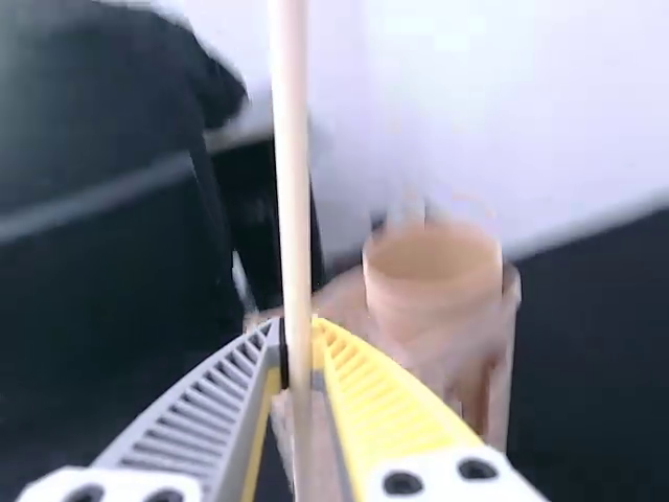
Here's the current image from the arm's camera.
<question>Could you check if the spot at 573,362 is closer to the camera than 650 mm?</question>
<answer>Yes.</answer>
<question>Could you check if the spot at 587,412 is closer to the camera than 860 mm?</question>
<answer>Yes.</answer>
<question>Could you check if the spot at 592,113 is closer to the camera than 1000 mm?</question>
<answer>Yes.</answer>
